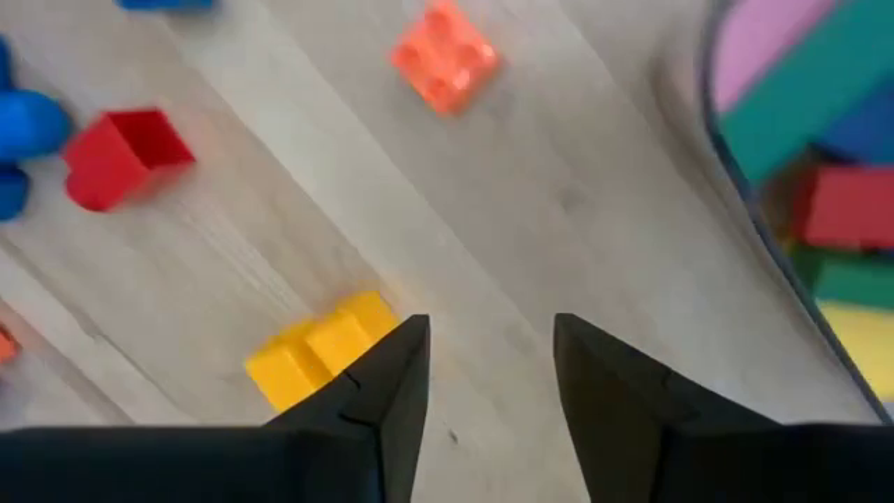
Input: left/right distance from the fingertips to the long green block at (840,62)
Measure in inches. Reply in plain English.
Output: To line the gripper up with the long green block at (840,62), it needs to move 4.3 in right.
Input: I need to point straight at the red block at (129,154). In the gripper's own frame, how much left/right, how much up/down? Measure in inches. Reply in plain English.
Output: To center the red block at (129,154) on the tool axis, the gripper moves 6.1 in left and 1.0 in up.
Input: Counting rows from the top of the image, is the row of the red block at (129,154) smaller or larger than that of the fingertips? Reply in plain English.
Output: The row number is smaller for the red block at (129,154).
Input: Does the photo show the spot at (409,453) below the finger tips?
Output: Yes.
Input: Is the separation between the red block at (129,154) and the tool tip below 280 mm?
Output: Yes.
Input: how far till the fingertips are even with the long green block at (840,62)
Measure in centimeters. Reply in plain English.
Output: In the pointing direction, the distance still to close between the jaws and the long green block at (840,62) is 5.4 cm.
